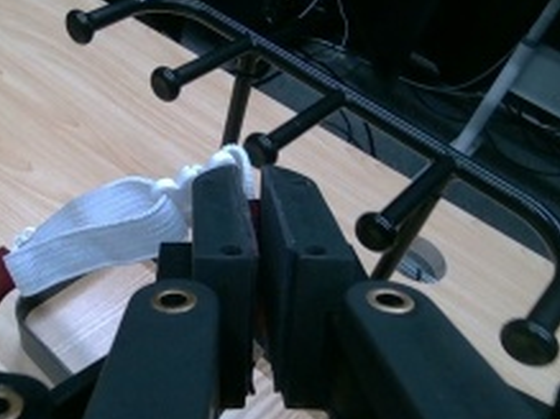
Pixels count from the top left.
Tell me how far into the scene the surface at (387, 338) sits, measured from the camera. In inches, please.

It's about 2.6 inches away.

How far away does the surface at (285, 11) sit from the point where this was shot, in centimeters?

About 178.4 centimeters.

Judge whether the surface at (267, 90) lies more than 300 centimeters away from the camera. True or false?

false

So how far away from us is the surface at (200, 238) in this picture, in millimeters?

Maybe 83 millimeters.

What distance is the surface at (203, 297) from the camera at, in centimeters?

I'd estimate 7.2 centimeters.

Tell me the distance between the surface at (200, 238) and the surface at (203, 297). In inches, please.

Close to 0.5 inches.

